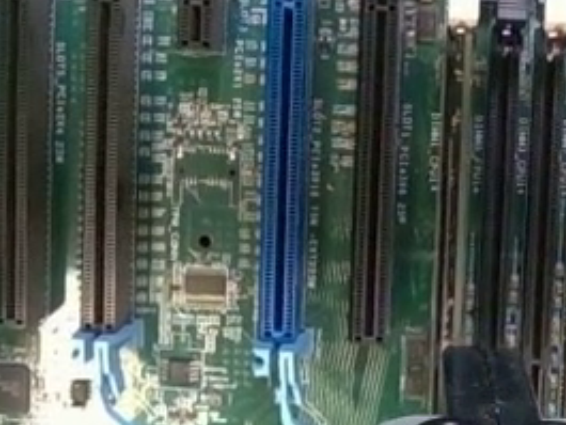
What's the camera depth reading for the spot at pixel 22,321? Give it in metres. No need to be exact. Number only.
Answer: 0.20
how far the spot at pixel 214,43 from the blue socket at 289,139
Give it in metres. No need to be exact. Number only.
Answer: 0.03
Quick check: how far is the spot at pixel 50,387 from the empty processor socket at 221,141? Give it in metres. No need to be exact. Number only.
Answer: not in view
